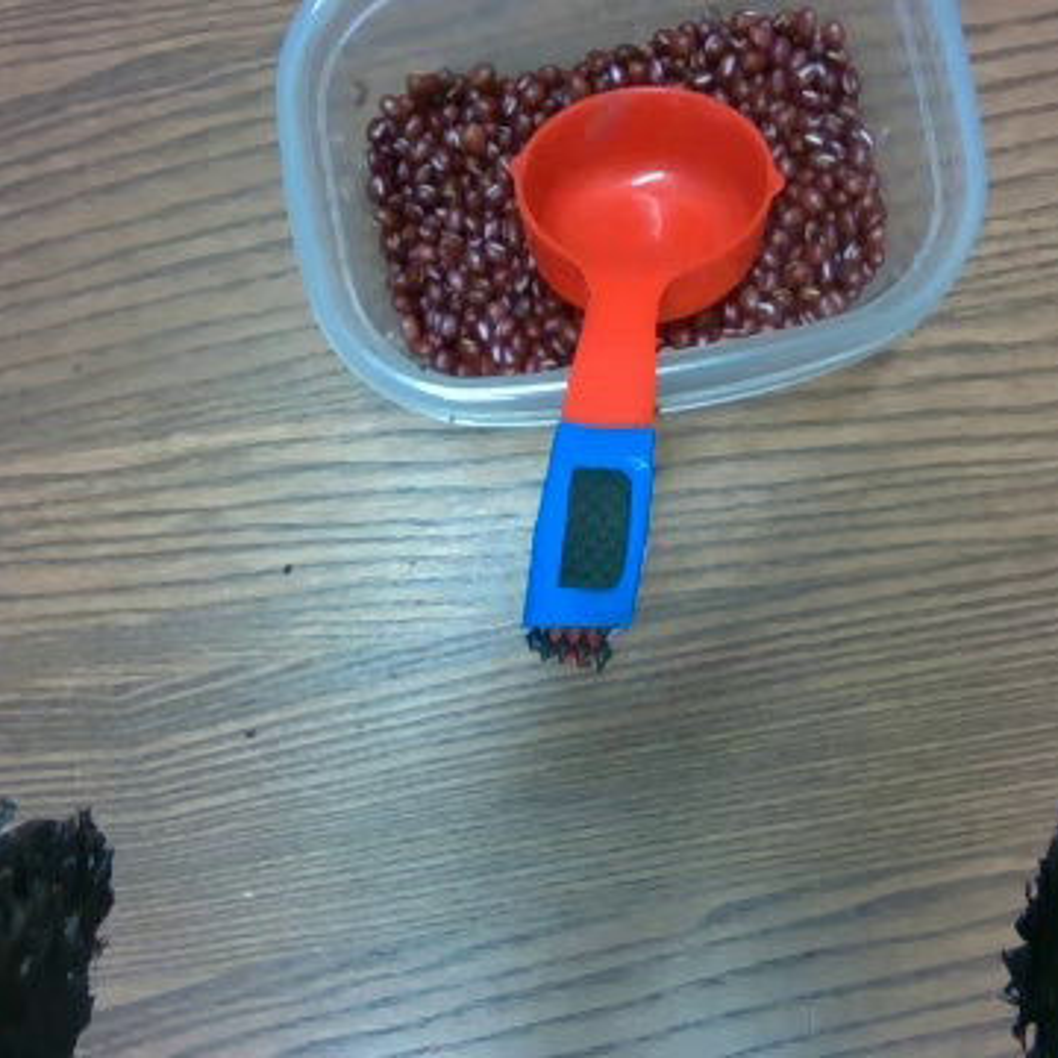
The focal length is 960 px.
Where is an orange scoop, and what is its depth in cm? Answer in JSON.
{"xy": [648, 177], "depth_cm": 26.4}
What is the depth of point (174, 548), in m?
0.293
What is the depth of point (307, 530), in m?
0.292
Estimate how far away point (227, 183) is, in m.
0.294
